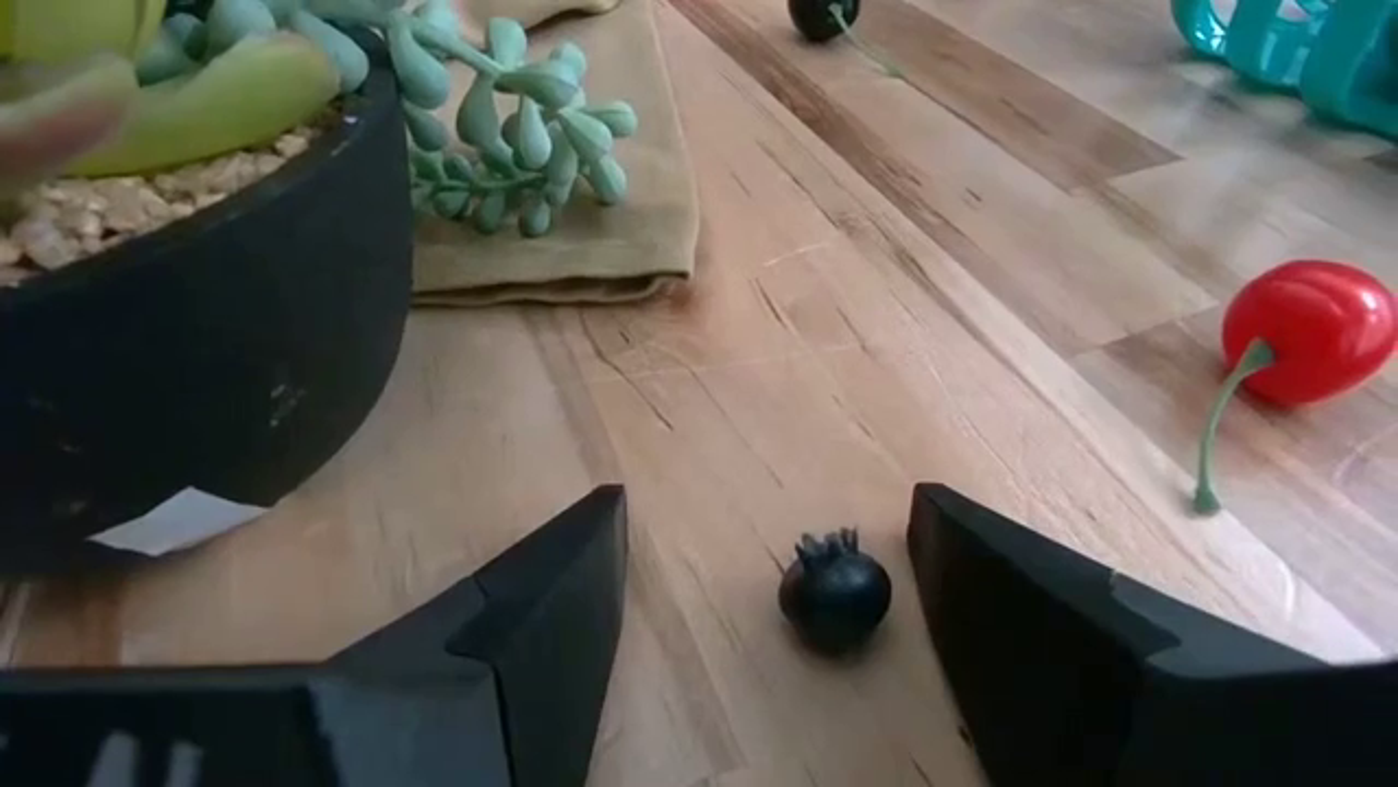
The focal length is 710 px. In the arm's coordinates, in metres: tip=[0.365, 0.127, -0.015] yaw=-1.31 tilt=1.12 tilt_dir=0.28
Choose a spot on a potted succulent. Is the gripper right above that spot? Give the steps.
Potted succulent: at (202, 326)
Spot straight below the gripper: (779, 531)
Offset right in the picture ≈ -0.064 m
Offset up in the picture ≈ -0.006 m, after correcting for the viewing angle (in raw pixels, the point is above the landing spot)
Picture right, in the arm's axes = (cos(yaw), sin(yaw)) = (cos(-1.31), sin(-1.31)) = (0.258, -0.966)
Picture up, in the arm's axes = (-sin(yaw), cos(yaw)) = (0.966, 0.258)
Move = offset right · picture right + offset up · picture up = -0.064 · (0.258, -0.966) + (-0.006) · (0.966, 0.258) = (-0.022, 0.060) m
New position = tip + move = (0.365, 0.127) + (-0.022, 0.060) = (0.343, 0.187) m
Distance to move = √((-0.022)² + 0.060²) = 0.064 m
Lined up (within 0.02 m)? 0.064 ≥ 0.02, so no
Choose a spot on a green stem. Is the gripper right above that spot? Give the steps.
Green stem: at (1259, 357)
Spot straight below the gripper: (779, 531)
Offset right in the picture ≈ 0.086 m
Offset up in the picture ≈ 0.029 m
Picture right, in the arm's axes = (cos(yaw), sin(yaw)) = (cos(-1.31), sin(-1.31)) = (0.258, -0.966)
Picture up, in the arm's axes = (-sin(yaw), cos(yaw)) = (0.966, 0.258)
Move = offset right · picture right + offset up · picture up = 0.086 · (0.258, -0.966) + 0.029 · (0.966, 0.258) = (0.050, -0.076) m
New position = tip + move = (0.365, 0.127) + (0.050, -0.076) = (0.415, 0.051) m
Distance to move = √(0.050² + (-0.076)²) = 0.091 m
Lined up (within 0.02 m)? 0.091 ≥ 0.02, so no
